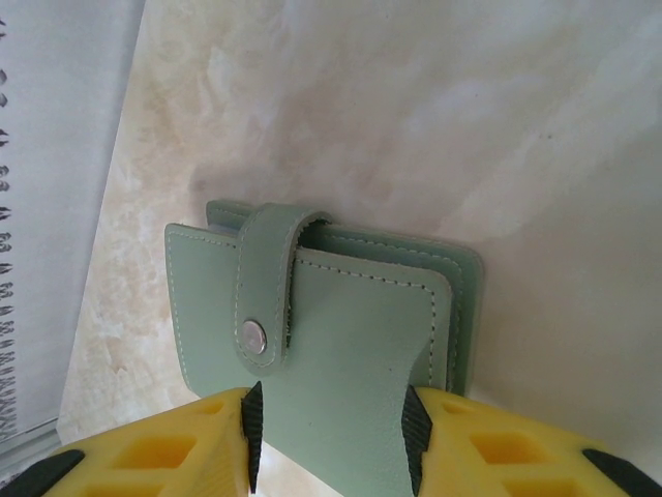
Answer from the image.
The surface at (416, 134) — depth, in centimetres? About 9.2 centimetres.
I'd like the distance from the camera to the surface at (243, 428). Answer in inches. About 3.1 inches.
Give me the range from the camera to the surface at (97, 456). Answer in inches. About 2.5 inches.
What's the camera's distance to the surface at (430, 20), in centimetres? About 8.4 centimetres.
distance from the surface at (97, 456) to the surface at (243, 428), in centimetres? About 2.5 centimetres.
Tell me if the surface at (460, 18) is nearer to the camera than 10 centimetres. Yep.
